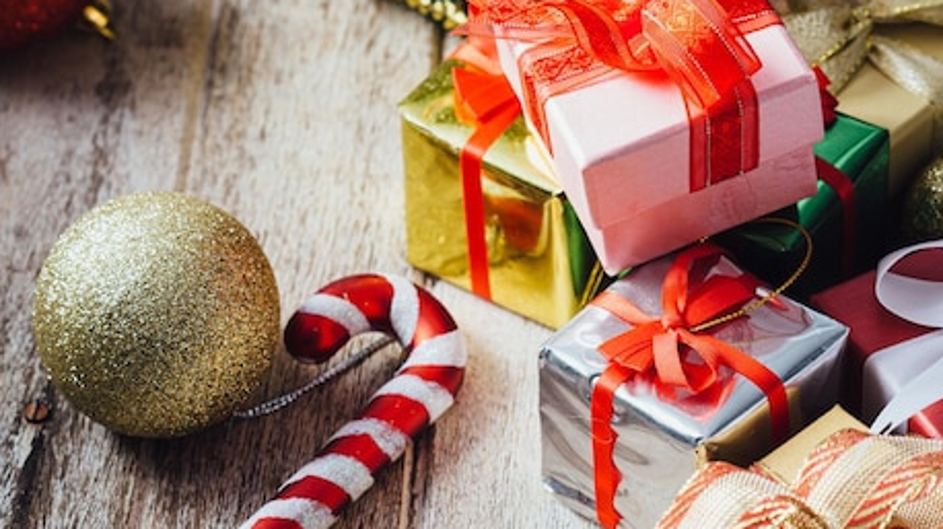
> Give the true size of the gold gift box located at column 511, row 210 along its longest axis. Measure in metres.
0.071 metres
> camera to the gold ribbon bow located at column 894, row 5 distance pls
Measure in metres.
0.690 metres
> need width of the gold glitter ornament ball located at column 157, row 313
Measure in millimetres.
61 millimetres
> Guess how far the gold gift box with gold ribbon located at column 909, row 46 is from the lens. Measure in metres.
0.686 metres
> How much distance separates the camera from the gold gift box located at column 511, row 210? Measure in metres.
0.664 metres
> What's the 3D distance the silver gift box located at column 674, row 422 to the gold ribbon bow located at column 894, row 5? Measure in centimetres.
15.0 centimetres
